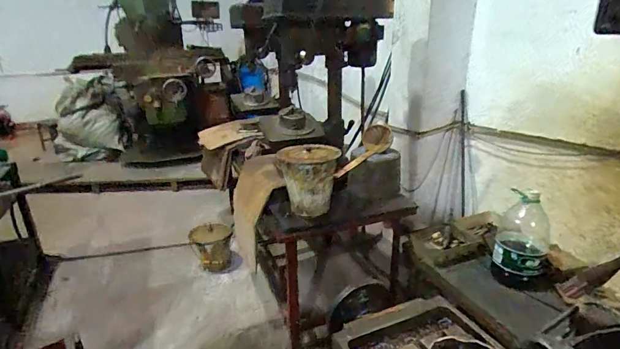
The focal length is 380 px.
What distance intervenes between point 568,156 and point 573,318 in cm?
117.5

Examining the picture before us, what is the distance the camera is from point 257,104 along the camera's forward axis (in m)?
2.52

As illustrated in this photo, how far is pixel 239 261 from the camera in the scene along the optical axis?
2428 mm

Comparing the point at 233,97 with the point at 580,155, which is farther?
the point at 233,97

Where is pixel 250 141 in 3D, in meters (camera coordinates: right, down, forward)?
(-0.362, -0.202, 2.272)

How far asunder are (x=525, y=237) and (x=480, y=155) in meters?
0.68

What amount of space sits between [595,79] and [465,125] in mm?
672

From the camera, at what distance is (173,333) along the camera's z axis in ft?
6.85

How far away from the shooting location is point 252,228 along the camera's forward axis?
7.656 ft

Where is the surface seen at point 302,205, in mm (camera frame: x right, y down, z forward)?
(-31, 127, 1537)

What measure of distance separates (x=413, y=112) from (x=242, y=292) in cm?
142.9

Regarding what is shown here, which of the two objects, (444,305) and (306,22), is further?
(306,22)

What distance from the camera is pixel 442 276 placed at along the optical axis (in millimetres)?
1541

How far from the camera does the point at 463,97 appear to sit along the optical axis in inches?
79.79

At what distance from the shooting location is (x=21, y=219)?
6.619ft

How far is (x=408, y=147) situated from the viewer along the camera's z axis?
2260 millimetres

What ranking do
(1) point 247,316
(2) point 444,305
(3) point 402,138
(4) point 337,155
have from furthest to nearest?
(3) point 402,138, (1) point 247,316, (4) point 337,155, (2) point 444,305

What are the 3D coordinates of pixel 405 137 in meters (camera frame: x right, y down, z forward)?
(0.578, -0.224, 2.263)

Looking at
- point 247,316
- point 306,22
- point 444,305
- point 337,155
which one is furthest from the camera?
point 247,316

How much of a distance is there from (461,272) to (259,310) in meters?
1.05

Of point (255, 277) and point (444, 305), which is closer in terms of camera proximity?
point (444, 305)

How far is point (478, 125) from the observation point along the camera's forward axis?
2015mm

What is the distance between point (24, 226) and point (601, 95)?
9.146ft
